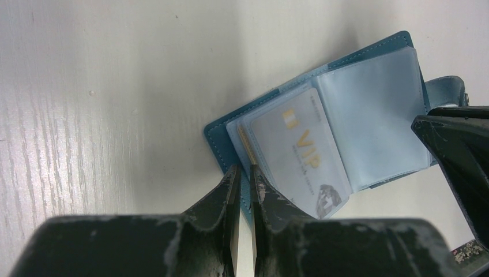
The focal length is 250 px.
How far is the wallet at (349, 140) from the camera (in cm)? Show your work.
Physical size: about 9.8 cm
Endpoints: (314, 70), (373, 187)
Size in pixels = sqrt((373 - 314)^2 + (187 - 70)^2) = 131 px
Depth = focal length * physical size / size in pixels = 250 * 9.8 / 131 = 18.7 cm
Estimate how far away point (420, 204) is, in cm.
25.5
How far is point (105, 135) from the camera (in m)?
0.125
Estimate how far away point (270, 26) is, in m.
0.165
